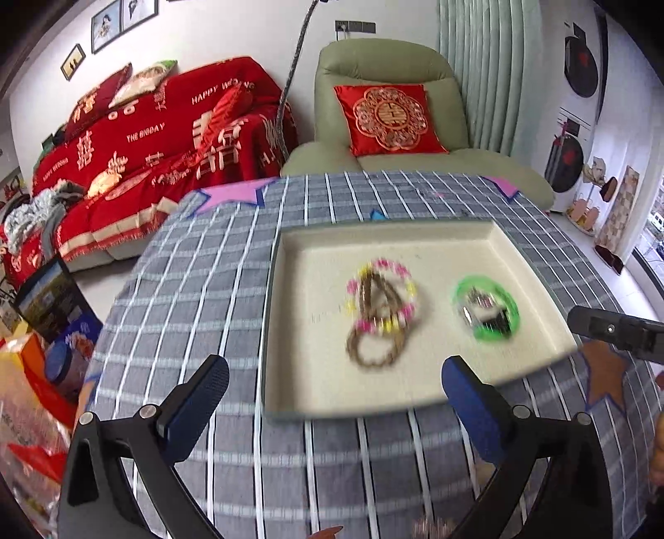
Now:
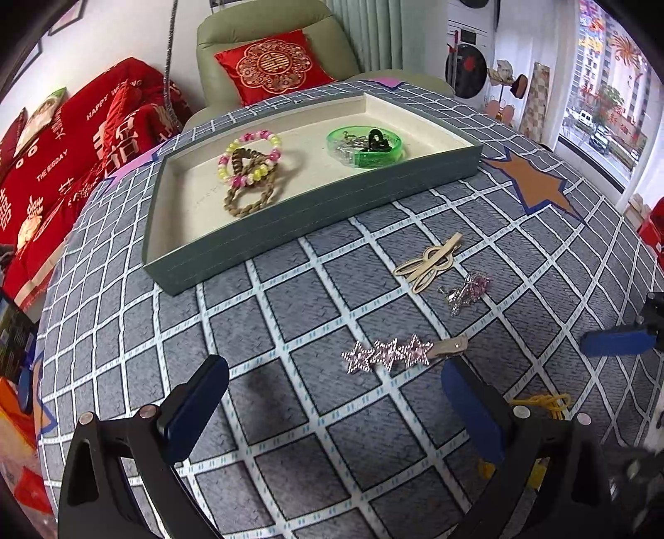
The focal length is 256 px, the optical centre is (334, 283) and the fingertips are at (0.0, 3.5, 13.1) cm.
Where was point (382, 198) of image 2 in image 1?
[488, 387]
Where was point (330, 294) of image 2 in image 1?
[420, 474]
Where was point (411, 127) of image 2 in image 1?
[528, 286]
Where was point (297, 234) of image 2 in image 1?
[408, 408]
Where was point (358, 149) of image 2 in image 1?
[480, 315]
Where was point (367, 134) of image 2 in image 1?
[491, 292]
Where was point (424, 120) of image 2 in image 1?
[544, 288]
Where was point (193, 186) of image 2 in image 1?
[307, 282]
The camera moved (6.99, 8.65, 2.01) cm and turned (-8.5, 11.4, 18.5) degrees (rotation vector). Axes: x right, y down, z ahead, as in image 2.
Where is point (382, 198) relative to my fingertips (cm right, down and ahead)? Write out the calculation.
In image 1: (488, 387)
Lens distortion: too large to triangulate
Depth ≈ 18.0 cm
Right of the camera ≈ 3.5 cm
Down from the camera ≈ -6.3 cm
Offset = (right, down, depth) - fingertips = (3.5, -6.3, 18.0) - (0.0, 3.5, 13.1) = (3.5, -9.8, 4.9) cm
Between the fingers? no
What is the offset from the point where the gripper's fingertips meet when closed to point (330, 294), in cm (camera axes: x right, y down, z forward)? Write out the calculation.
In image 1: (420, 474)
Lens distortion: too large to triangulate
Depth ≈ 14.6 cm
Right of the camera = (x - centre x) * depth / focal length = (330 - 334) * 14.6 / 256 = -0.2 cm
Down from the camera = (y - centre y) * depth / focal length = (294 - 283) * 14.6 / 256 = 0.6 cm
Offset = (right, down, depth) - fingertips = (-0.2, 0.6, 14.6) - (0.0, 3.5, 13.1) = (-0.2, -2.9, 1.5) cm
Between the fingers? no
